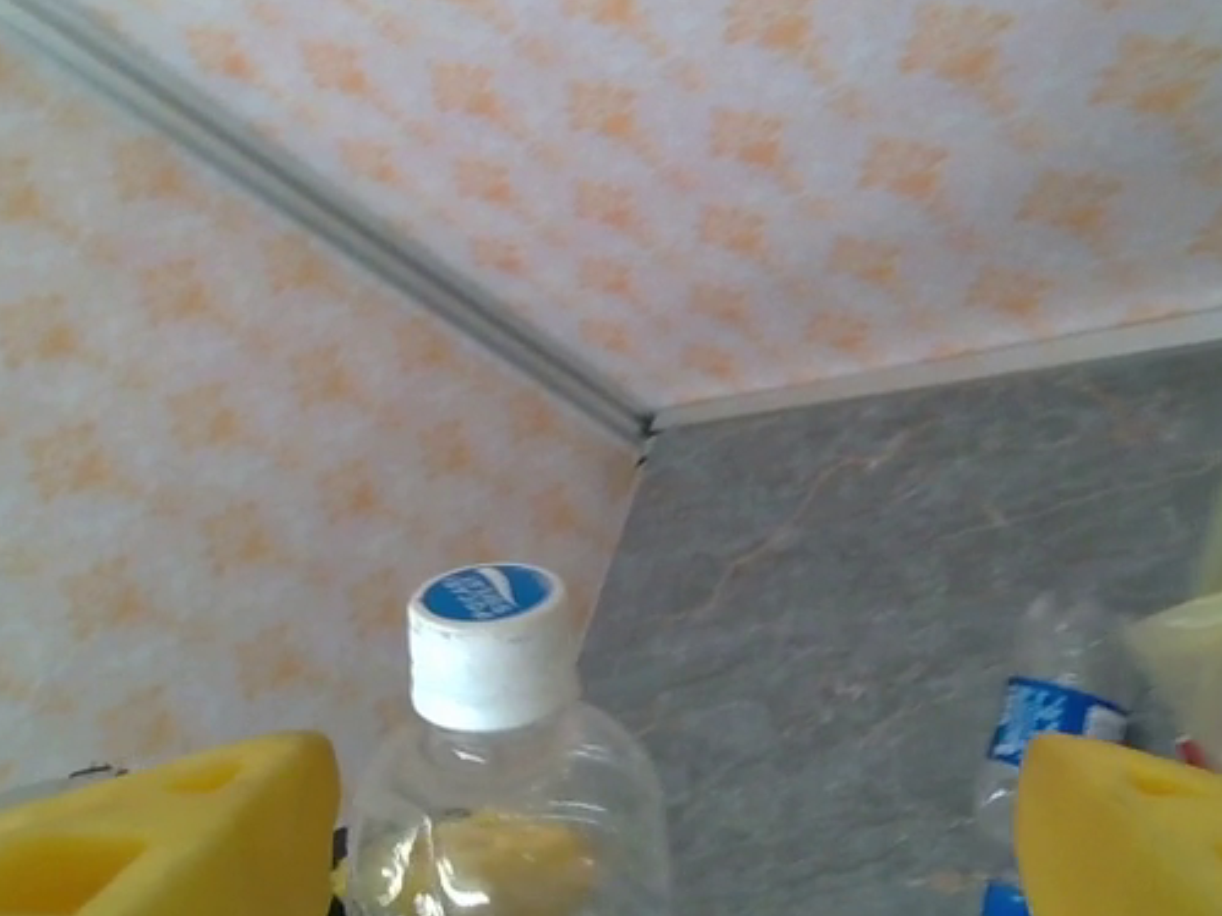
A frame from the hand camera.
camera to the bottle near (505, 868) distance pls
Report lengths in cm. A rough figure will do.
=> Depth: 17 cm.
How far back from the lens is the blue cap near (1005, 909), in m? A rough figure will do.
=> I'd estimate 0.44 m.
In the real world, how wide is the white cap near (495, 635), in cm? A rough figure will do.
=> 3 cm
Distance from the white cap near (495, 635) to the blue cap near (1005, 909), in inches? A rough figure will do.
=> Roughly 15 in.
